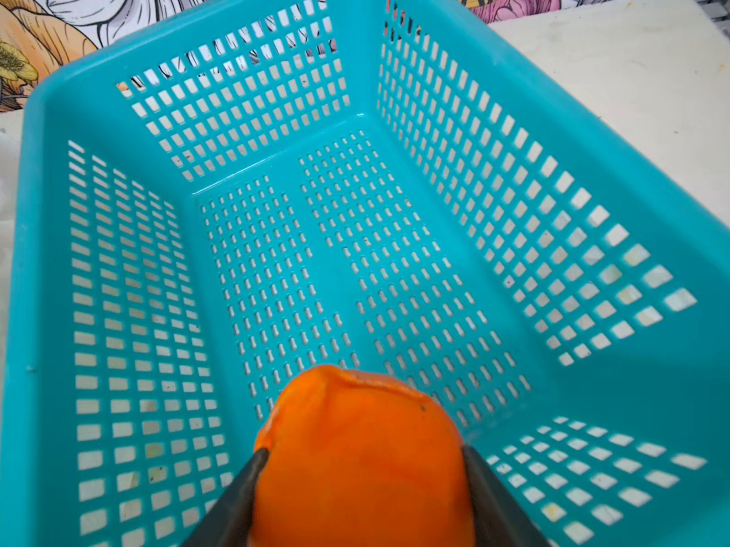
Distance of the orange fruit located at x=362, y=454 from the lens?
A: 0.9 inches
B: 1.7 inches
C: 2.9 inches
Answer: C
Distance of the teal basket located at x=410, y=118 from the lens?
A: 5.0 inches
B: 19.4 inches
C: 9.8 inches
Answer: C
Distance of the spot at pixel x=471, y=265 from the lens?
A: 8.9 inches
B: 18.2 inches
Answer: A
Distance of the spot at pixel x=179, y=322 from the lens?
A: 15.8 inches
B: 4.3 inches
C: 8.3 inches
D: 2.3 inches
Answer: C
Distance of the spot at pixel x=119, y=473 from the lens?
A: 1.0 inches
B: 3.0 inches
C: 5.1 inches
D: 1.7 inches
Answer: C
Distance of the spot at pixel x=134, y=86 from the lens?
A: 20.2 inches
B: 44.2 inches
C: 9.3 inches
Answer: C
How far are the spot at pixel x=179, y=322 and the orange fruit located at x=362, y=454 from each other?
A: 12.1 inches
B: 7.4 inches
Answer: B
